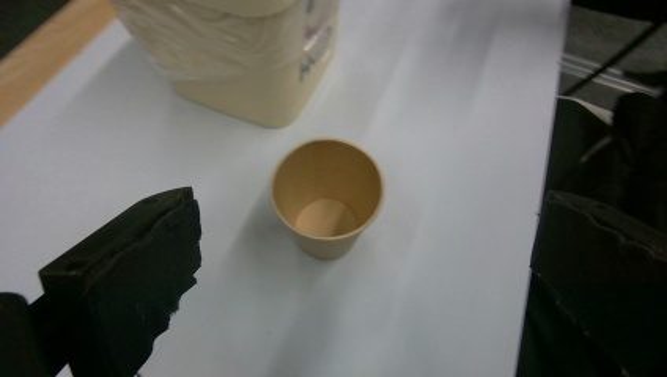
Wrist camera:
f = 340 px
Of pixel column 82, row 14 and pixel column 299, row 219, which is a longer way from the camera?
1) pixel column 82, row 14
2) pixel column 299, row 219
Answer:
1
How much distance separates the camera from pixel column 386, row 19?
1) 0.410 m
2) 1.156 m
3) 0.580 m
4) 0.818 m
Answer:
1
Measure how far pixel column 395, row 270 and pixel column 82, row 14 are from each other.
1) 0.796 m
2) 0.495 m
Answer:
2
